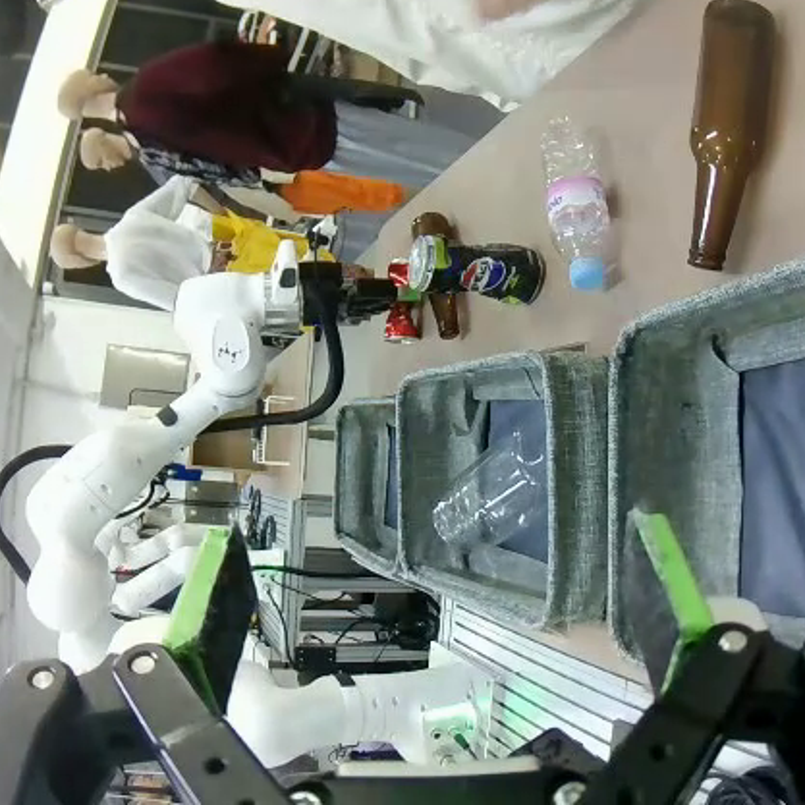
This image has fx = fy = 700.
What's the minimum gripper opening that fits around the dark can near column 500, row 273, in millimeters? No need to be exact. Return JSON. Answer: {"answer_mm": 47}
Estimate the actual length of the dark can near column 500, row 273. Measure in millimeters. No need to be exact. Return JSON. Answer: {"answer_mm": 139}
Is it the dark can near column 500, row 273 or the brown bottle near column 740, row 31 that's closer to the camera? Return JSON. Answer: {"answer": "brown bottle"}
